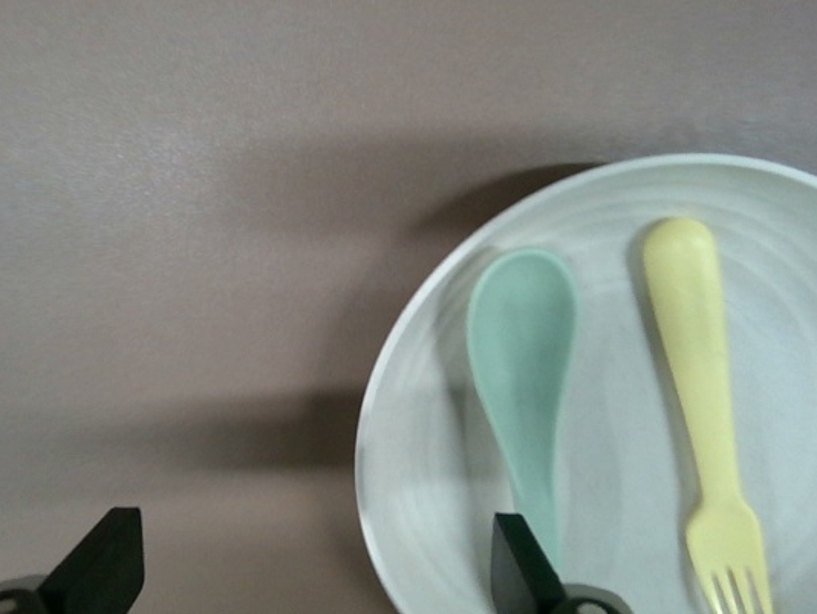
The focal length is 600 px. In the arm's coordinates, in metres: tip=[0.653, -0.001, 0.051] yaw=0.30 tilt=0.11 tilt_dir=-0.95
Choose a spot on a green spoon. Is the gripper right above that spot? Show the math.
Green spoon: pixel (522, 300)
Going straight down, the gripper lands at: (321, 464)
Offset right in the image: about 0.068 m
Offset up in the image: about 0.061 m
Image right, in the arm's axes = (cos(yaw), sin(yaw)) = (cos(0.30), sin(0.30)) = (0.955, 0.296)
Image up, in the arm's axes = (-sin(yaw), cos(yaw)) = (-0.296, 0.955)
Move = offset right * image right + offset up * image up = 0.068 * (0.955, 0.296) + 0.061 * (-0.296, 0.955) = (0.047, 0.078) m
Target = tip + move = (0.653, -0.001) + (0.047, 0.078) = (0.700, 0.077) m
Length of the move = sqrt(0.047^2 + 0.078^2) = 0.091 m
Lined up (within 0.02 m)? 0.091 >= 0.02, so no
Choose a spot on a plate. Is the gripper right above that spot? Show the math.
Plate: pixel (433, 487)
Going straight down, the gripper lands at: (321, 464)
Offset right in the image: about 0.040 m
Offset up in the image: about -0.009 m
Image right, in the arm's axes = (cos(yaw), sin(yaw)) = (cos(0.30), sin(0.30)) = (0.955, 0.296)
Image up, in the arm's axes = (-sin(yaw), cos(yaw)) = (-0.296, 0.955)
Move = offset right * image right + offset up * image up = 0.040 * (0.955, 0.296) + (-0.009) * (-0.296, 0.955) = (0.041, 0.003) m
Target = tip + move = (0.653, -0.001) + (0.041, 0.003) = (0.694, 0.002) m
Length of the move = sqrt(0.041^2 + 0.003^2) = 0.041 m
Lined up (within 0.02 m)? 0.041 >= 0.02, so no
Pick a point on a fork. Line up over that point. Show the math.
Fork: pixel (722, 533)
Going straight down, the gripper lands at: (321, 464)
Offset right in the image: about 0.149 m
Offset up in the image: about -0.029 m
Image right, in the arm's axes = (cos(yaw), sin(yaw)) = (cos(0.30), sin(0.30)) = (0.955, 0.296)
Image up, in the arm's axes = (-sin(yaw), cos(yaw)) = (-0.296, 0.955)
Move = offset right * image right + offset up * image up = 0.149 * (0.955, 0.296) + (-0.029) * (-0.296, 0.955) = (0.151, 0.016) m
Target = tip + move = (0.653, -0.001) + (0.151, 0.016) = (0.804, 0.015) m
Length of the move = sqrt(0.151^2 + 0.016^2) = 0.152 m
Lined up before moving (within 0.02 m)? 0.152 >= 0.02, so no
